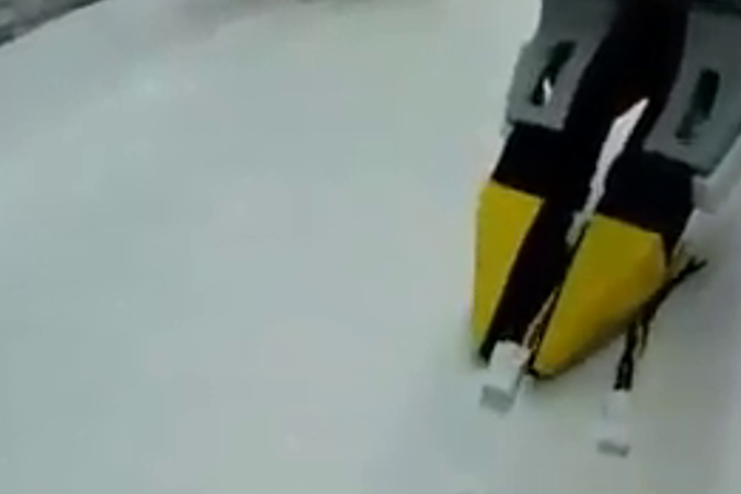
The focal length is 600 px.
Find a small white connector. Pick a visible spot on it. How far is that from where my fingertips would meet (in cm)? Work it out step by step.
Where the fingertips would meet: pixel (435, 482), depth: about 12.4 cm
Small white connector: pixel (503, 373), depth: about 16.6 cm
Ahead = object depth - fingertip depth = 16.6 - 12.4 = 4.2 cm
Right of the fingertips: about 1.9 cm
Down from the fingertips: about -1.6 cm
Total distance = sqrt(ahead^2 + right^2 + down^2) = sqrt(4.2^2 + 1.9^2 + (-1.6)^2) = 4.9 cm
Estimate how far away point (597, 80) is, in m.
0.18
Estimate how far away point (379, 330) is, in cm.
19.1
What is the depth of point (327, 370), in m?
0.18
